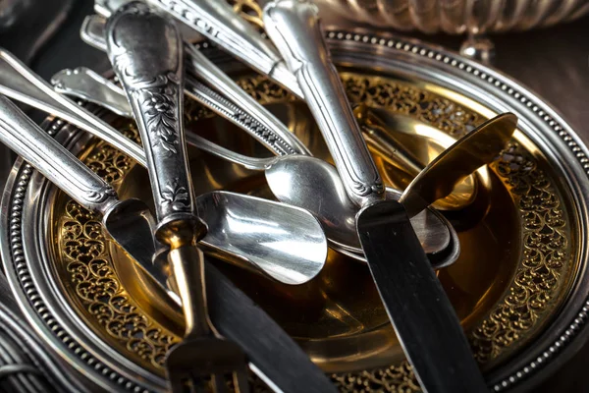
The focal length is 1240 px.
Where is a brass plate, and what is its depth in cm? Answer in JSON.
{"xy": [345, 293], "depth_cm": 57.9}
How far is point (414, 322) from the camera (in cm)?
53.2
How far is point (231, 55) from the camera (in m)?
0.680
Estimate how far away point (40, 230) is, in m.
0.581
